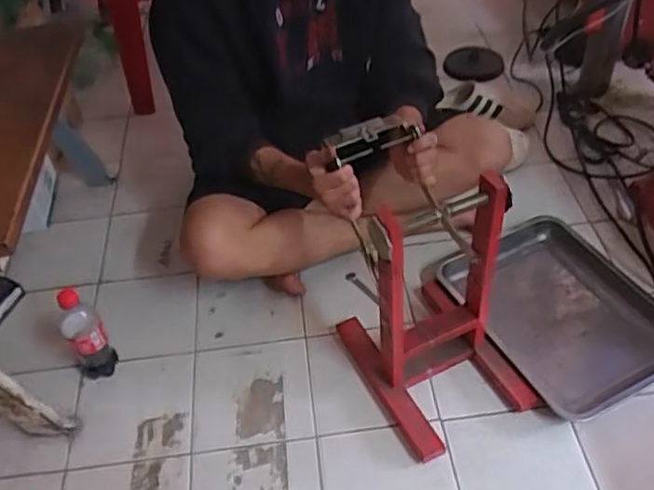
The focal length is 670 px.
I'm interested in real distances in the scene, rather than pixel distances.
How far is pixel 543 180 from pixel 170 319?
0.95 meters

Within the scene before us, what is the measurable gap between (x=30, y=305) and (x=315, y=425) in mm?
693

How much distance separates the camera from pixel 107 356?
1246 mm

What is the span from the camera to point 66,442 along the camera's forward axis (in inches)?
45.73

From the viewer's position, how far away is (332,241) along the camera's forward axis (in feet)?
4.31

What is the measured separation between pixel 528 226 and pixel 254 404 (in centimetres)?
71.5

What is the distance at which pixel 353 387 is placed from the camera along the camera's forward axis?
1.17 m

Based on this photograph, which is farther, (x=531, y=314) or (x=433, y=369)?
(x=531, y=314)

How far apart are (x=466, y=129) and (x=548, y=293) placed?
0.37m

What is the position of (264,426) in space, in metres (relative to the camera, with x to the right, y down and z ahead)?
(-0.107, 0.309, 1.149)

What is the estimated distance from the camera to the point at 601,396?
1.16 meters

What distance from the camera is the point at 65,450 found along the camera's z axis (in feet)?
3.79

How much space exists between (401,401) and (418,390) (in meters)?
0.04

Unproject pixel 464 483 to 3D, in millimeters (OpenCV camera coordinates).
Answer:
(217, 377, 1061)

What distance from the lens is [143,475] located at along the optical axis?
110.2 cm

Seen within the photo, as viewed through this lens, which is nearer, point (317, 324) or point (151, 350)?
point (151, 350)

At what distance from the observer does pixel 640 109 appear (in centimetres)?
209.1

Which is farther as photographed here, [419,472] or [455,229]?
[455,229]

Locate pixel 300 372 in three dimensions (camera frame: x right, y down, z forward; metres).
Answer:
(-0.048, 0.232, 1.228)

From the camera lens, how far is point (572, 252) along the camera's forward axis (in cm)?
143.7

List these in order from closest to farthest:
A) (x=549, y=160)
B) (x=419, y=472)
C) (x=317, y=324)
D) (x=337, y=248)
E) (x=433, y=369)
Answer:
(x=419, y=472), (x=433, y=369), (x=337, y=248), (x=317, y=324), (x=549, y=160)

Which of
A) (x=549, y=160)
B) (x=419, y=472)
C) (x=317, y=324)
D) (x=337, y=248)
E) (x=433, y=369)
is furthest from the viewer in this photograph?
(x=549, y=160)

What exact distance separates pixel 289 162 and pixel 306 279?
0.32m
